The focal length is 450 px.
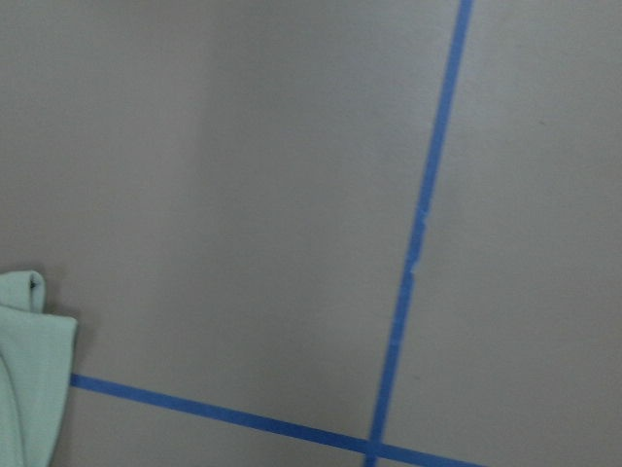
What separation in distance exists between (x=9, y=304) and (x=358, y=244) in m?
0.276

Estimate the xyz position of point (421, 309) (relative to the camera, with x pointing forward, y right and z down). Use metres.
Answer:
(0.339, 0.082, 0.059)

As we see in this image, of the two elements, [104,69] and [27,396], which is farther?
[104,69]

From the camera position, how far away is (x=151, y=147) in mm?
363

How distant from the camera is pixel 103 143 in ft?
1.194

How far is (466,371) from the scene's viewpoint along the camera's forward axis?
13.11 inches

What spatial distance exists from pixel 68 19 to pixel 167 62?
9.6 centimetres

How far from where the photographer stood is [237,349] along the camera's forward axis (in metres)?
0.343

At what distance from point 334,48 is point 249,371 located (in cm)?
26.3

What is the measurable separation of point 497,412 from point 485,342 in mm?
50

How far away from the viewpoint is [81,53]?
0.374 meters

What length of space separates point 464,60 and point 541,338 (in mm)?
221

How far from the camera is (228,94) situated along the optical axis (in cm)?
36.4

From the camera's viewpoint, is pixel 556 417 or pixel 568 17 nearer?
pixel 556 417

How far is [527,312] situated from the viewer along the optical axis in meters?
0.335

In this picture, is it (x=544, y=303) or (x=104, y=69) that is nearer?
(x=544, y=303)

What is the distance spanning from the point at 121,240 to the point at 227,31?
190mm

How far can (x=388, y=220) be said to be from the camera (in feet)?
1.139

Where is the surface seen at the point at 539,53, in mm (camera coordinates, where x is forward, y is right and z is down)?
(354, 179, -141)

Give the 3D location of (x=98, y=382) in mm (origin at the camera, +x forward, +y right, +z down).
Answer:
(343, -163, 115)

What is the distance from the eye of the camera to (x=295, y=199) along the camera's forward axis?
353 millimetres
